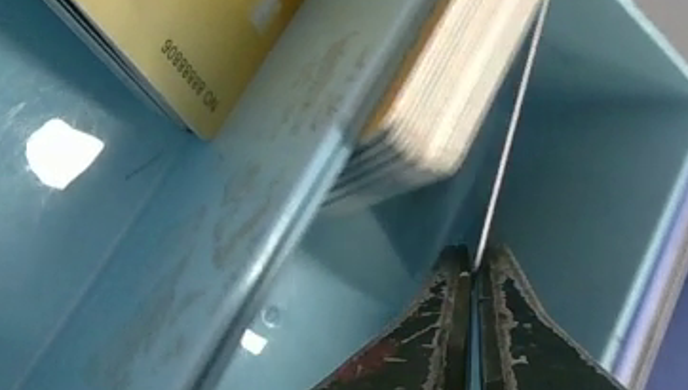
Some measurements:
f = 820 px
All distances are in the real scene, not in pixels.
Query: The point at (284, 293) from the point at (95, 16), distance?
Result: 3.6 inches
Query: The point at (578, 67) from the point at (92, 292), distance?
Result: 4.6 inches
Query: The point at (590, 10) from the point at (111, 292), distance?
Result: 4.3 inches
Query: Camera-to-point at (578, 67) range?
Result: 7.3 inches
